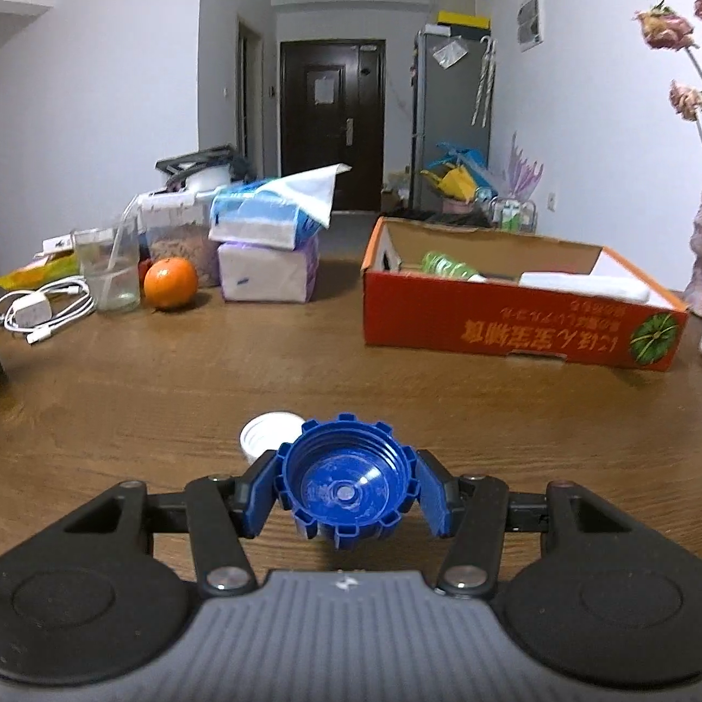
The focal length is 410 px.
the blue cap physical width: 2.0 in
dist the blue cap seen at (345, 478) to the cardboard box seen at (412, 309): 8.1 in
